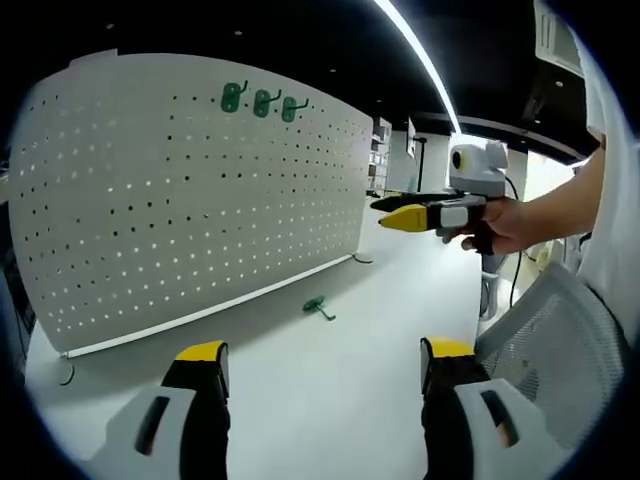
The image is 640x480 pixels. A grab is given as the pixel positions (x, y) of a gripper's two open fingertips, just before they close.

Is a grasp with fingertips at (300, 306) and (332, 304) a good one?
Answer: No

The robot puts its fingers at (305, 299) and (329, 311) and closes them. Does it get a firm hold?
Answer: Yes

